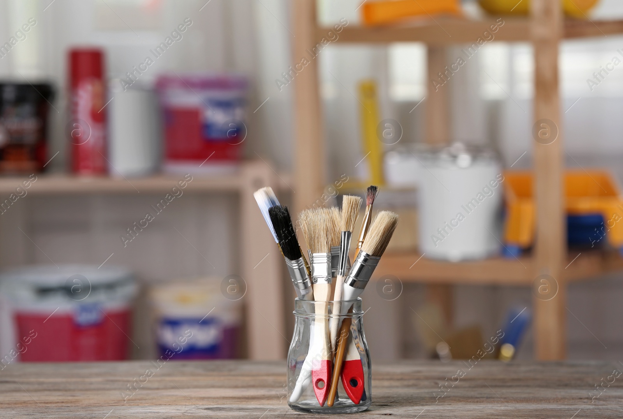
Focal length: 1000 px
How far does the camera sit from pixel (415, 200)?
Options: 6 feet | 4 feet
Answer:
6 feet
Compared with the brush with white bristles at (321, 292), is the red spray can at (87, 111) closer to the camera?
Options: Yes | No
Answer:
No
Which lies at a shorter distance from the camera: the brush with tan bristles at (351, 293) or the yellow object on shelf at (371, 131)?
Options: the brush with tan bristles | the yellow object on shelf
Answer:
the brush with tan bristles
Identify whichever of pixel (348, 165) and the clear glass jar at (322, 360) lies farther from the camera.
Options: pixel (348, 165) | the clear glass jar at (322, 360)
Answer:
pixel (348, 165)
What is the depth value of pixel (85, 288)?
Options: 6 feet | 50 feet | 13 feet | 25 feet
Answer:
6 feet
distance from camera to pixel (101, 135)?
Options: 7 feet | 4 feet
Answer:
7 feet
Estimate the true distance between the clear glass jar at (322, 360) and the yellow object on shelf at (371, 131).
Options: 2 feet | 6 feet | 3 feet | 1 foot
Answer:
3 feet
